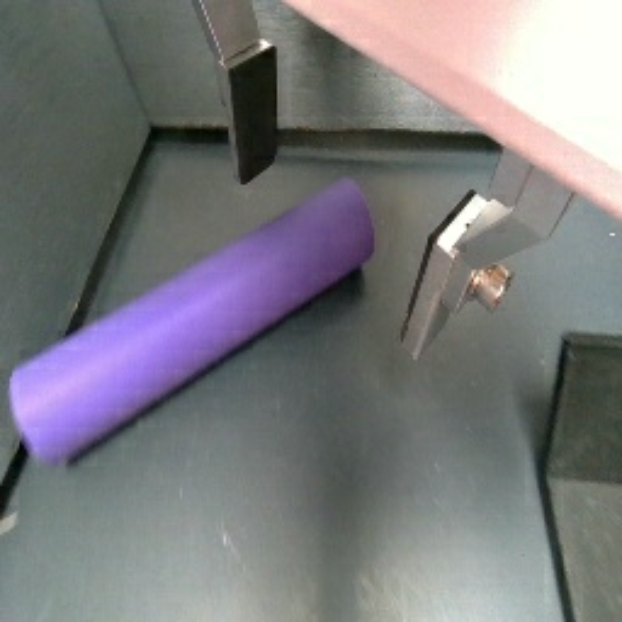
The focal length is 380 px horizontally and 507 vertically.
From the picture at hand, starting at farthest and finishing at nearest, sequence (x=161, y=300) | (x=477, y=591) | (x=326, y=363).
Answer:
(x=326, y=363) → (x=161, y=300) → (x=477, y=591)

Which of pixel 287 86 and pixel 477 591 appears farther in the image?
pixel 287 86

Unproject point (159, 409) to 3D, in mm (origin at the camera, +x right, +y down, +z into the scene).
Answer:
(-62, 31, 163)

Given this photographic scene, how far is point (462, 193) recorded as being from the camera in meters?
0.214

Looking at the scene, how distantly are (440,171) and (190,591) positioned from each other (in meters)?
0.203

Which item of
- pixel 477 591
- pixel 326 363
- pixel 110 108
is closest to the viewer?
pixel 477 591

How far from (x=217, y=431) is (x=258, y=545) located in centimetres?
3.9

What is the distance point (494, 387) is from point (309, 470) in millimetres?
83

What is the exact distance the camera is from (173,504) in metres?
0.146

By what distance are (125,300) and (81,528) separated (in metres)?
0.081

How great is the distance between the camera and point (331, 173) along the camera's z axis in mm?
225

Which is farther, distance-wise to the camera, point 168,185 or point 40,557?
point 168,185

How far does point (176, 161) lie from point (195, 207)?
0.120 ft

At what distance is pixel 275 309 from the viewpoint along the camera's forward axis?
16.1 cm

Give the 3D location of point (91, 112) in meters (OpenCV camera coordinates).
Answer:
(-0.118, -0.084, 0.209)

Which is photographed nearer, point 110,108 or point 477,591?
point 477,591

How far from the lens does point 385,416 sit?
0.158 m

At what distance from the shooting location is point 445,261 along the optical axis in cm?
11.7

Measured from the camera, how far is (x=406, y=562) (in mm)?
134

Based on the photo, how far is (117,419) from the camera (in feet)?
0.481

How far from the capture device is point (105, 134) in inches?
8.39

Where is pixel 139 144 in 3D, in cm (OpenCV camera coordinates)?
(-9.9, -7.7, 22.9)

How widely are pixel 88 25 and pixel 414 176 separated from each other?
0.663ft
